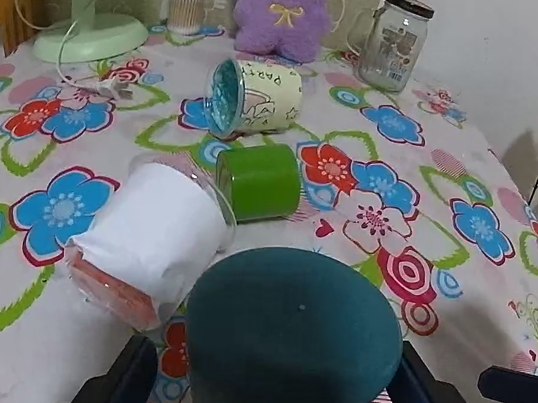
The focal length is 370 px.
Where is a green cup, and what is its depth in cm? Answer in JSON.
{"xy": [258, 183], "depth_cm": 23.1}
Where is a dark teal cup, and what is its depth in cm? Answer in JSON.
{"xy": [294, 353], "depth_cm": 9.0}
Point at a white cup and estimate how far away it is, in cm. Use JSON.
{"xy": [157, 240], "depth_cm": 16.4}
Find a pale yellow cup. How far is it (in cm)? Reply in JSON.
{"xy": [258, 96], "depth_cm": 29.0}
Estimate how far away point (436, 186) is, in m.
0.347
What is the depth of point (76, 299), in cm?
19.9
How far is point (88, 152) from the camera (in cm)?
28.1
